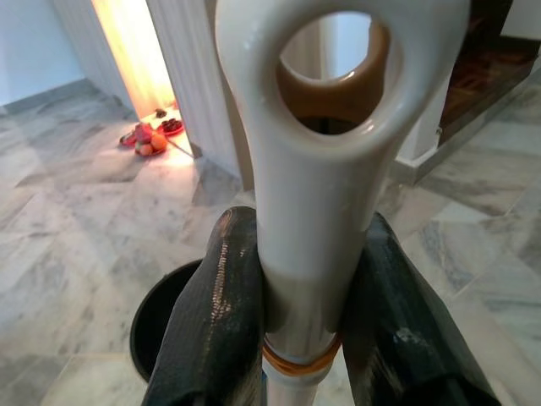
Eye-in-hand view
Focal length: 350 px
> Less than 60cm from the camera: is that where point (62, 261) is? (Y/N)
N.
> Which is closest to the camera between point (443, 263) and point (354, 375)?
point (354, 375)
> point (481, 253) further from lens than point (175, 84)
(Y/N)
N.
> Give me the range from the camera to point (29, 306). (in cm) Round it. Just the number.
102
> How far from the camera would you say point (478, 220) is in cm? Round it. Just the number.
108
